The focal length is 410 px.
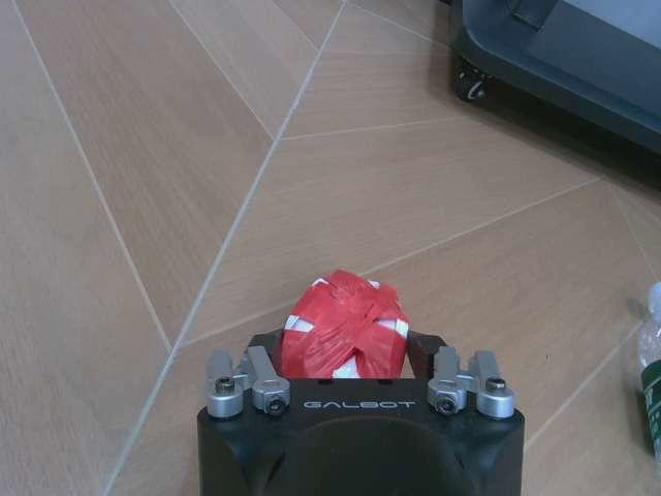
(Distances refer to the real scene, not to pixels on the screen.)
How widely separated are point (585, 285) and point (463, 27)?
0.975ft

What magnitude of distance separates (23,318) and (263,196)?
0.160 meters

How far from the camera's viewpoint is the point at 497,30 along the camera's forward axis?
442mm

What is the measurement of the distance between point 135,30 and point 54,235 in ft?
0.785

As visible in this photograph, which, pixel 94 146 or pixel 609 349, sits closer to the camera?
pixel 94 146

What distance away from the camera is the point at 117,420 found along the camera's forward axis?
0.182 metres

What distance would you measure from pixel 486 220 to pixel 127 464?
1.077 feet

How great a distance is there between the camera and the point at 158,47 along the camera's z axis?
36.1cm

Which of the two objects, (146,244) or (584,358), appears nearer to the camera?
(146,244)

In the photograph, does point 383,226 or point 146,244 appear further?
point 383,226

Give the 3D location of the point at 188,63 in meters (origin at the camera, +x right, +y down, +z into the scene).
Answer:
(-0.123, -0.169, 0.362)

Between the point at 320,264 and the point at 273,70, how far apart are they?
0.234 m

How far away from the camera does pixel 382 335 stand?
0.589 feet

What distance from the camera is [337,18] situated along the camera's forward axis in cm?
53.5

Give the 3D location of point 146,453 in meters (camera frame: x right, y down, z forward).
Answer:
(-0.079, 0.090, 0.178)

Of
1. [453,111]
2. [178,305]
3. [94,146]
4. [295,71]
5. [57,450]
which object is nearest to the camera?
[57,450]

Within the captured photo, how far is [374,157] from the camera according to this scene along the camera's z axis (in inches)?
14.54

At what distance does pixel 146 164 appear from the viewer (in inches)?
10.84

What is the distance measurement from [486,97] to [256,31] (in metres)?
0.310

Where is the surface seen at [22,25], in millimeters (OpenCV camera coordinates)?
(-240, -179, 318)

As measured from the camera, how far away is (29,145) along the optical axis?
0.253 m

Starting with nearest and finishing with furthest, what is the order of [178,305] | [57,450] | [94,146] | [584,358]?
[57,450]
[178,305]
[94,146]
[584,358]

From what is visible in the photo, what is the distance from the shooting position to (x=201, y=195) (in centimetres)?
27.5
